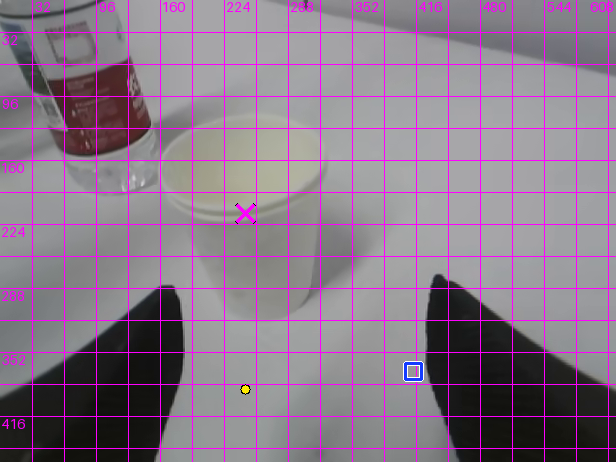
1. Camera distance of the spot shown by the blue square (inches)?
It's roughly 9 inches from the lens.
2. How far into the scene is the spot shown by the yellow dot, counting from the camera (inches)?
Approximately 9 inches.
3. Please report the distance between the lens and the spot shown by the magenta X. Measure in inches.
Somewhere near 8 inches.
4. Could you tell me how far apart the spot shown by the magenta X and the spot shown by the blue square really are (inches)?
Straight line: 4 inches.
